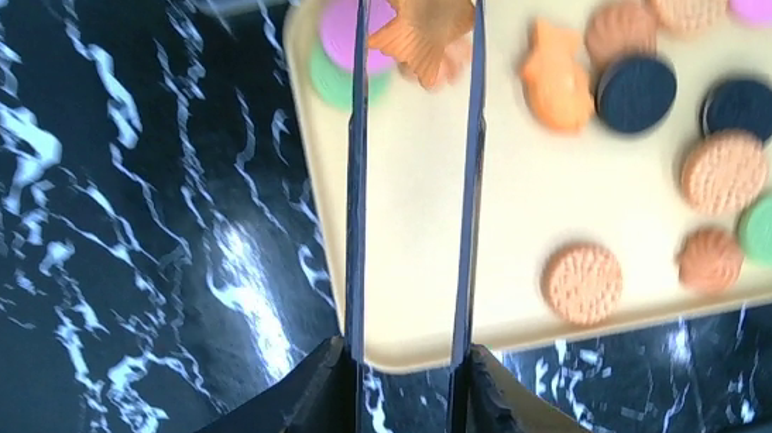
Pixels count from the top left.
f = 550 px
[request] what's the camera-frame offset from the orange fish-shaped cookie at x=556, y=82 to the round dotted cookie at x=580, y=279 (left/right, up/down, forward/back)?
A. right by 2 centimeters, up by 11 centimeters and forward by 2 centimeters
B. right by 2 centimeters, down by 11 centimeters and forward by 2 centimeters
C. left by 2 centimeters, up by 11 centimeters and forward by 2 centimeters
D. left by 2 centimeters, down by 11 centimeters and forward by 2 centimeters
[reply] B. right by 2 centimeters, down by 11 centimeters and forward by 2 centimeters
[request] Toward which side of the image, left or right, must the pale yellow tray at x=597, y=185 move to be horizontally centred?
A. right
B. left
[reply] B. left
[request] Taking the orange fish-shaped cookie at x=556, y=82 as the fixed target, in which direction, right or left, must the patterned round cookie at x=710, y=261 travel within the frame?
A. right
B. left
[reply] B. left
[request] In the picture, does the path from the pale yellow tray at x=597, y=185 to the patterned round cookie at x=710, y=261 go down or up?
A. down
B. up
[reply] A. down
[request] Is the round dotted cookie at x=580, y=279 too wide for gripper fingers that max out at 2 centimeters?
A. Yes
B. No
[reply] A. Yes
